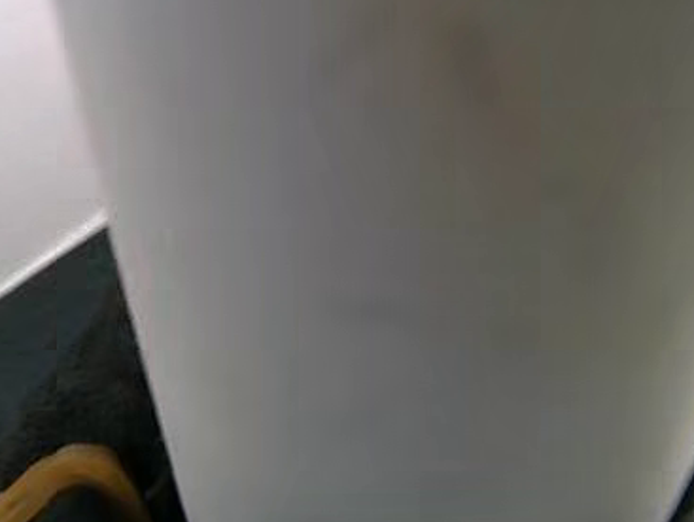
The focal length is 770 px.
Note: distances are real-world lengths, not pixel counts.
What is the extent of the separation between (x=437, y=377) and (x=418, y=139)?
0.02 m

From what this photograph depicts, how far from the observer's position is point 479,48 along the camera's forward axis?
0.04 meters

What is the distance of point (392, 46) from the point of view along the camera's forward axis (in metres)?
0.04

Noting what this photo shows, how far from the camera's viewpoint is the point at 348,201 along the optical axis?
0.05 metres

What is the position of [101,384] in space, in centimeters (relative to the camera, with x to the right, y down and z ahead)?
(-2.2, 1.1, 6.9)

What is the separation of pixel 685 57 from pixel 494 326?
2.2cm

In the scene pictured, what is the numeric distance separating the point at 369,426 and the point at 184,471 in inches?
0.65

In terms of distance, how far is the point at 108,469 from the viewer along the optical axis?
2.61 inches

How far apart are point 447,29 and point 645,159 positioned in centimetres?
1.6

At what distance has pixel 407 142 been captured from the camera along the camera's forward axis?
0.05 metres

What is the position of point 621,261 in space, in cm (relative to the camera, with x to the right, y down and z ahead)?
(1.9, 0.0, 5.5)

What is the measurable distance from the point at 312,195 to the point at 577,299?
0.02 meters

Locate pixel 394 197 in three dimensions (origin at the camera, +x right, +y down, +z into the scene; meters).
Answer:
(0.003, -0.004, 0.050)

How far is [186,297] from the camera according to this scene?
0.199 ft

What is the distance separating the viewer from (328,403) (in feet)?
0.20

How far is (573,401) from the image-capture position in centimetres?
6.3

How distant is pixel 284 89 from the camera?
4.6 centimetres
